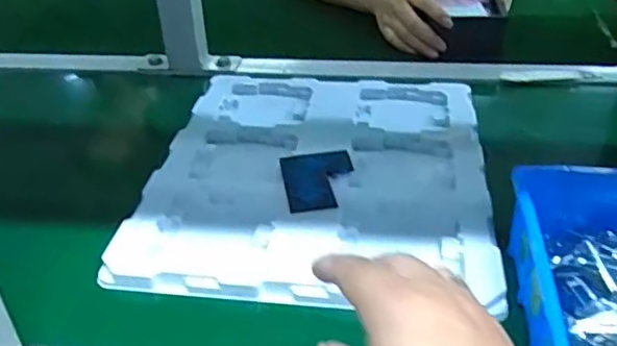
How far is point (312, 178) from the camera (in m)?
0.504
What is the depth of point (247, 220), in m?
0.531
